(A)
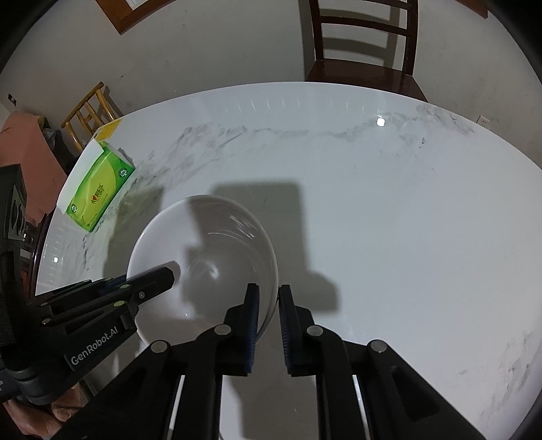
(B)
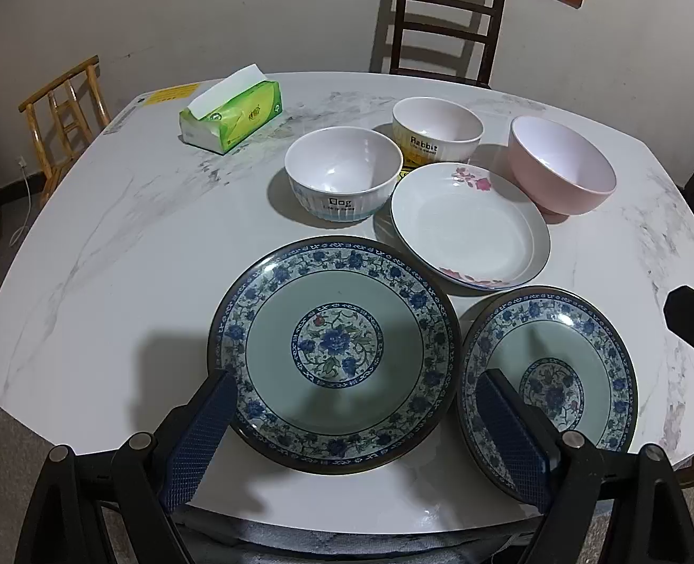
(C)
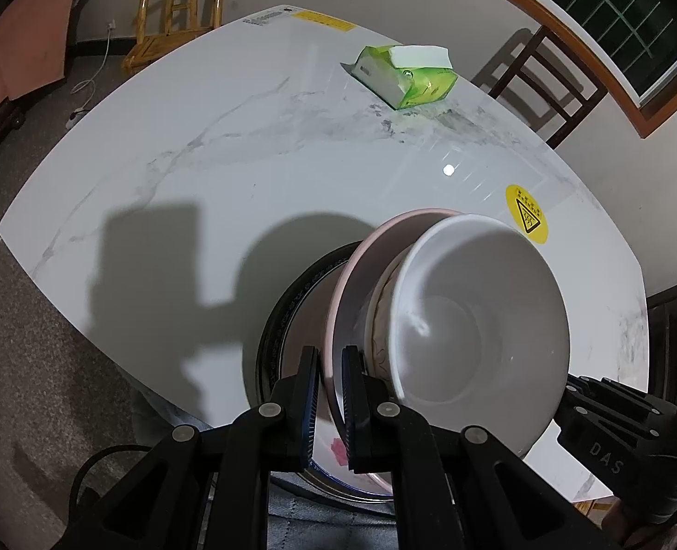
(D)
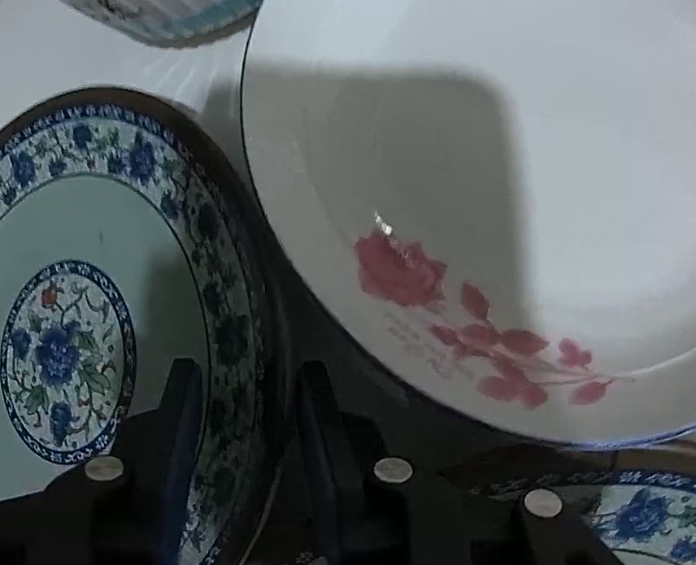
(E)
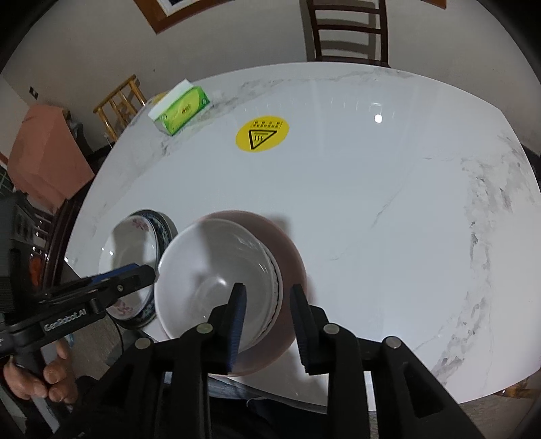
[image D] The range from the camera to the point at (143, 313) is six inches.
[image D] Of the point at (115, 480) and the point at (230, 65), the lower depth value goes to the point at (115, 480).
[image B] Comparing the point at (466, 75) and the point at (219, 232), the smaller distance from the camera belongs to the point at (219, 232).
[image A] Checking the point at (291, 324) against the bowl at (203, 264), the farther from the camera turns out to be the bowl at (203, 264).
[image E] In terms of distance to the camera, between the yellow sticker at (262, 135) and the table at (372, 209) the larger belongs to the yellow sticker.
